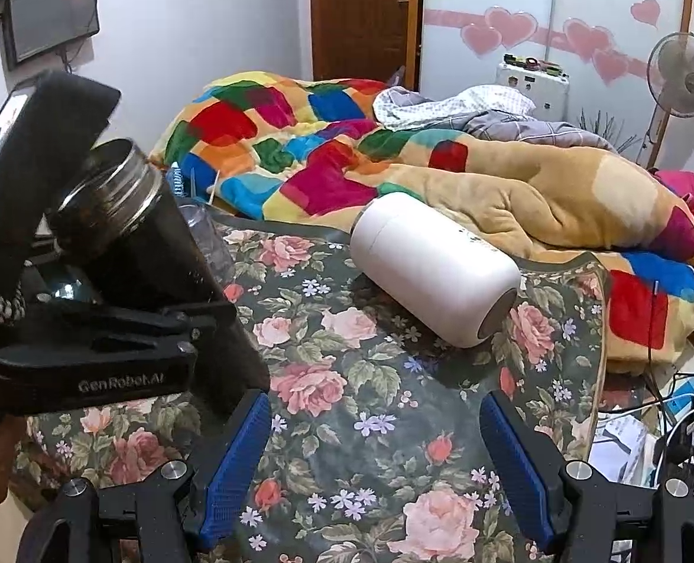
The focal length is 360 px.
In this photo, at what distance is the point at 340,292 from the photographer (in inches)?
13.76

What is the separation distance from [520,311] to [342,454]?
0.23 meters

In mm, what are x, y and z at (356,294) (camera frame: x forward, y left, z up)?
(346, -9, -12)

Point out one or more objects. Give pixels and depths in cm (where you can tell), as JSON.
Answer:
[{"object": "black cup", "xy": [147, 246], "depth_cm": 14.4}, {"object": "white cylinder cup", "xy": [437, 270], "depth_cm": 26.1}, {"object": "floral table", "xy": [383, 435], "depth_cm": 24.5}, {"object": "clear glass", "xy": [206, 240]}, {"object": "patchwork quilt", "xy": [383, 163], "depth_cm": 73.9}]

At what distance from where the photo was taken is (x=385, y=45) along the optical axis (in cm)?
228.3

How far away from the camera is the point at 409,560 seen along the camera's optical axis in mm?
178

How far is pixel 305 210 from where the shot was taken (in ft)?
1.99

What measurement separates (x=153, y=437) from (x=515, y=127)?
812 millimetres

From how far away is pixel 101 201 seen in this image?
0.12m

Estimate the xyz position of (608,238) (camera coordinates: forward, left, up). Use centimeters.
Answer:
(49.9, -43.7, 8.0)

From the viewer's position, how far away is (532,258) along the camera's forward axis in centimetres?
51.7

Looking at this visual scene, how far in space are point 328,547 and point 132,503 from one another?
178 mm

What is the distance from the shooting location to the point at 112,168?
0.407 ft

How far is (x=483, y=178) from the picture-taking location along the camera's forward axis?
605mm

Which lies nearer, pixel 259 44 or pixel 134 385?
pixel 134 385

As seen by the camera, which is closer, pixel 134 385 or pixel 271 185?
pixel 134 385

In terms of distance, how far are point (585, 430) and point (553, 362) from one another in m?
0.08
